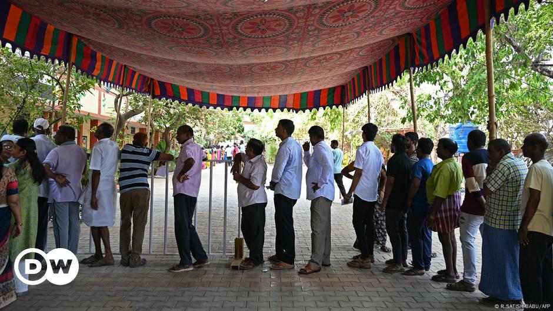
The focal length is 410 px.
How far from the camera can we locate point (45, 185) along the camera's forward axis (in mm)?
4875

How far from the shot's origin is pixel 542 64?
32.2 feet

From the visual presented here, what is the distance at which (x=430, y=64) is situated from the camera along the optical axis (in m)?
5.52

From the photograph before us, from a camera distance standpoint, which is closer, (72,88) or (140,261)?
(140,261)

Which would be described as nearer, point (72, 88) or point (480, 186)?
point (480, 186)

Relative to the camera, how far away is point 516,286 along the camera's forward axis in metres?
3.69

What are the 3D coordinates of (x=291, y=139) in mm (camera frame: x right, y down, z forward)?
(188, -206, 5117)

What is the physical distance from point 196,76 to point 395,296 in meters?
5.01

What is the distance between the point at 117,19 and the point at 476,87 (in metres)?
8.81

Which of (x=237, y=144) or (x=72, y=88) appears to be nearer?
(x=72, y=88)

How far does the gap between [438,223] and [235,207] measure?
763cm

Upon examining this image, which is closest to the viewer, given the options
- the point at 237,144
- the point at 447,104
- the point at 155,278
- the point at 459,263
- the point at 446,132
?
the point at 155,278

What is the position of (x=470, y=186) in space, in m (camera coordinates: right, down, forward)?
(1.92, 0.31, 4.04)

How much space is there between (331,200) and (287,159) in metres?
0.74

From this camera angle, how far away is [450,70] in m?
10.5

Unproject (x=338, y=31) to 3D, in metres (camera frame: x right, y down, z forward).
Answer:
(0.70, -1.41, 4.63)

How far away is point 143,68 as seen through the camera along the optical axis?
699 centimetres

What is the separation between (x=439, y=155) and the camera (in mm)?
4590

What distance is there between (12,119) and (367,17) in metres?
6.94

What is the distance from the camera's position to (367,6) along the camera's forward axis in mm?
3996

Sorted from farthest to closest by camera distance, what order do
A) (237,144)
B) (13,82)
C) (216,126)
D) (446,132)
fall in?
(237,144)
(216,126)
(446,132)
(13,82)

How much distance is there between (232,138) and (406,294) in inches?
1935

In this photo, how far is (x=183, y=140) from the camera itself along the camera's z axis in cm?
506
